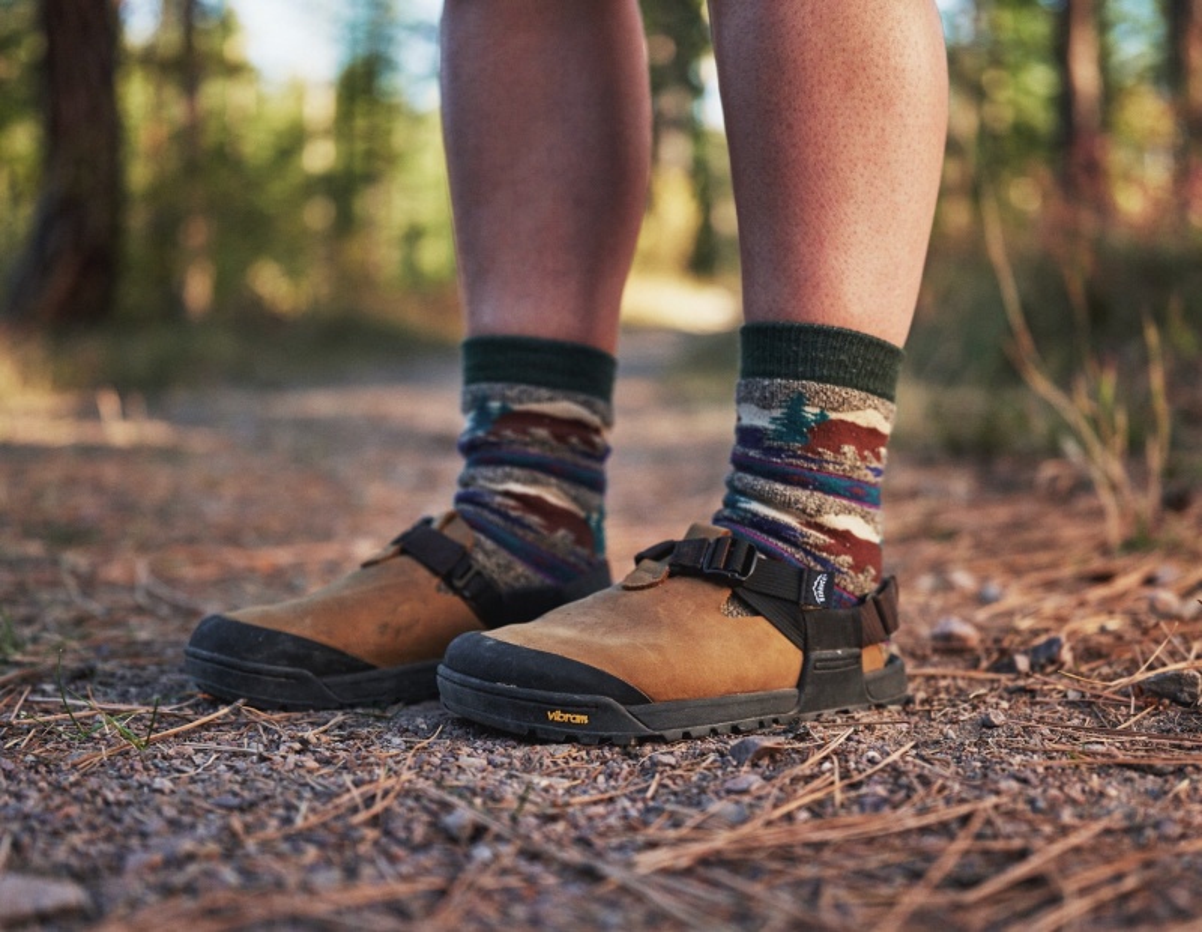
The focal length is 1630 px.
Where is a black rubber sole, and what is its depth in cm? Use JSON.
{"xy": [655, 716], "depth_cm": 93.1}
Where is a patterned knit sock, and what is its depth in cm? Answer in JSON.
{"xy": [813, 450], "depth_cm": 97.9}
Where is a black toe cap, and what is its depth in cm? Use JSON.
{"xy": [271, 648], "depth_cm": 100.3}
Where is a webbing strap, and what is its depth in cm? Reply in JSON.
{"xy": [785, 593], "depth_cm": 98.0}
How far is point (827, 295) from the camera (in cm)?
96.4
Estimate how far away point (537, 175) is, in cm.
111.7
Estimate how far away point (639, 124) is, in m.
1.146
